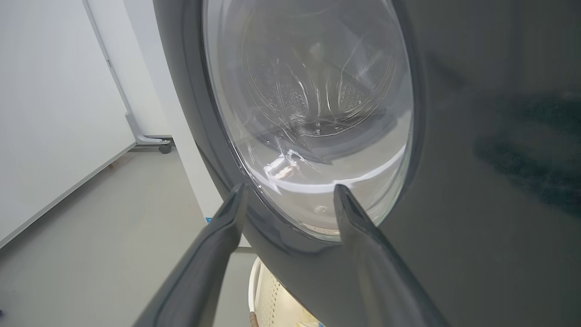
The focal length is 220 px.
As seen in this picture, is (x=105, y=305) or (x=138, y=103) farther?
(x=138, y=103)

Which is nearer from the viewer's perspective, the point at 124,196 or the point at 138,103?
the point at 124,196

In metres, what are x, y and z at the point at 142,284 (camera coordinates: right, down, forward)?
(-0.372, 0.321, 0.554)

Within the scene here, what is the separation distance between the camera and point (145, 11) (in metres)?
0.318

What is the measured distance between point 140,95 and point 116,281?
84.5 cm

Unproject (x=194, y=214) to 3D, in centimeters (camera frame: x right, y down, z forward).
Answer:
(-31.7, 19.1, 75.3)

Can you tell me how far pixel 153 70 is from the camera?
0.369 metres

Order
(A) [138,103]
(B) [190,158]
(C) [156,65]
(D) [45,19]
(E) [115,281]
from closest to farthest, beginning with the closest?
(C) [156,65] → (B) [190,158] → (E) [115,281] → (D) [45,19] → (A) [138,103]

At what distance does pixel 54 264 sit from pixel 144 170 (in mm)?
492

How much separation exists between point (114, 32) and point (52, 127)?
0.466m

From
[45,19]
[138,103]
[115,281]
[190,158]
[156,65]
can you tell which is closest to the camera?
[156,65]

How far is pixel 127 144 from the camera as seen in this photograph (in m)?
1.105

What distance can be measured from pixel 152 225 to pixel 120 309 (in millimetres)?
263

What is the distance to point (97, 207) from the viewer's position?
834 millimetres

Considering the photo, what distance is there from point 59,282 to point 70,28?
0.900m

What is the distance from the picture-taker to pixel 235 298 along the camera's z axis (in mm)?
510

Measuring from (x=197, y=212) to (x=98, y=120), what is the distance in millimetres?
649

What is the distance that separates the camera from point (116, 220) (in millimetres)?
762

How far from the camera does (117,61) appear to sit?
3.246 ft

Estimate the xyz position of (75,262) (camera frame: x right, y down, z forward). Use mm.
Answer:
(-620, 304, 622)

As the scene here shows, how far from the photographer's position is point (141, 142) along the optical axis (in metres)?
1.160

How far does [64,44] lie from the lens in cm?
79.6

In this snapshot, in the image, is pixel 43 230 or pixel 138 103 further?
pixel 138 103
